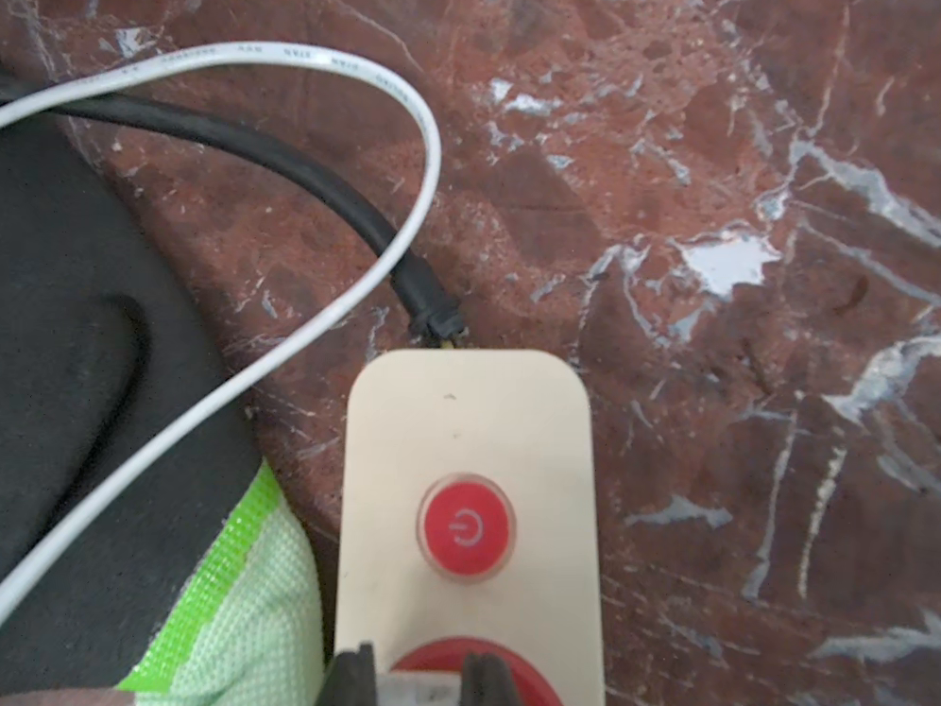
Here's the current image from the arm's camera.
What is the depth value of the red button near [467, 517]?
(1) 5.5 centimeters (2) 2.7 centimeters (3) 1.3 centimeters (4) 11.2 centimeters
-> (4) 11.2 centimeters
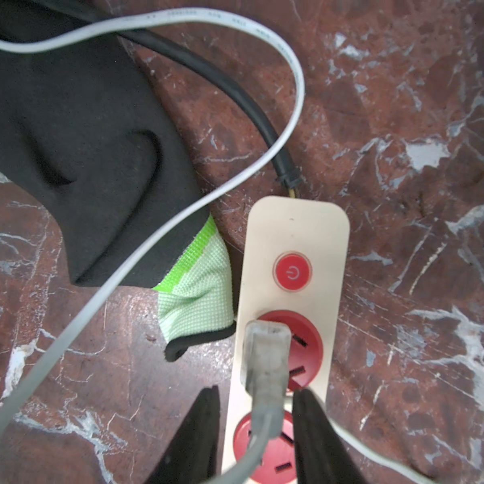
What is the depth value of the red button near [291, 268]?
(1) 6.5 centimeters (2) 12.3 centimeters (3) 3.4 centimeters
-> (2) 12.3 centimeters
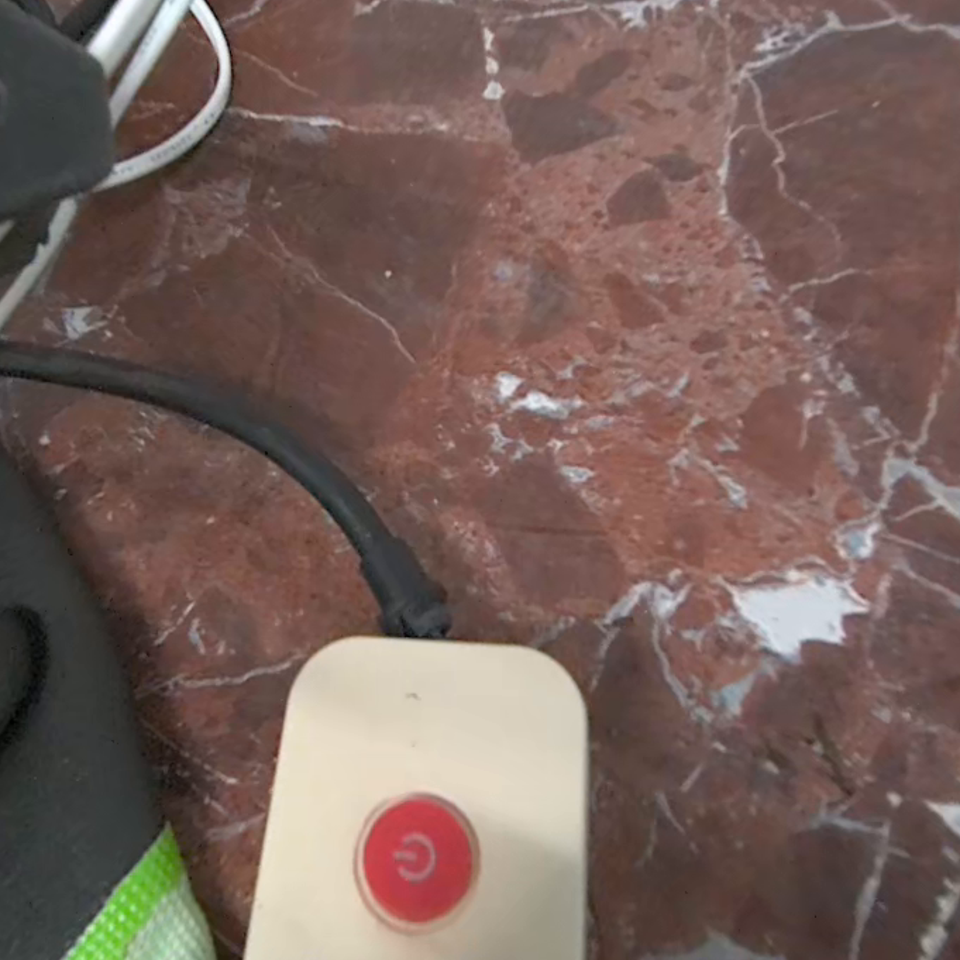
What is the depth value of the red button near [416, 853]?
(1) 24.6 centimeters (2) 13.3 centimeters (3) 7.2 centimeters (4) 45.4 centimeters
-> (2) 13.3 centimeters
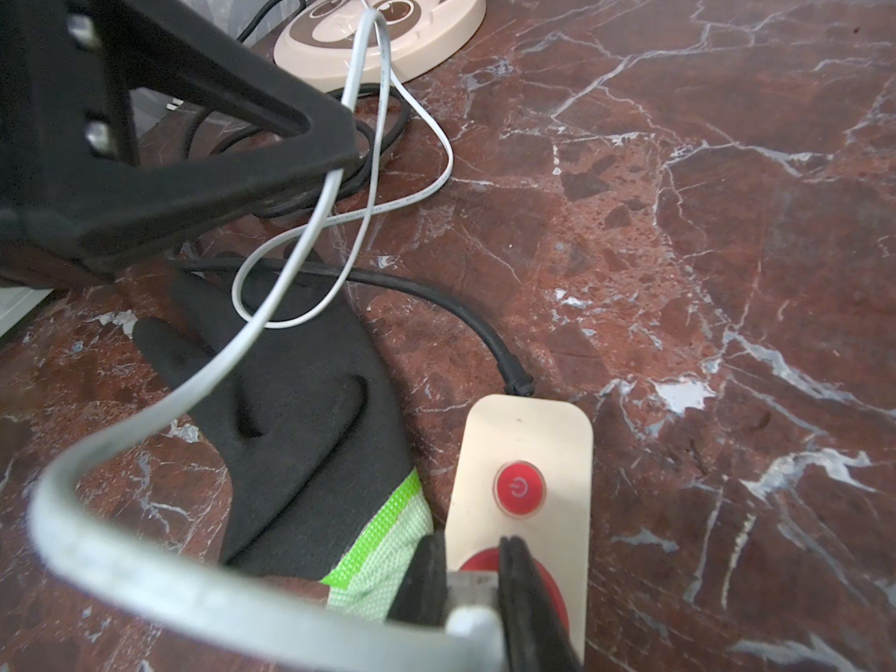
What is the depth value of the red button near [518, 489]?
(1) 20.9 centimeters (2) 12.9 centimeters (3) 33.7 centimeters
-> (2) 12.9 centimeters
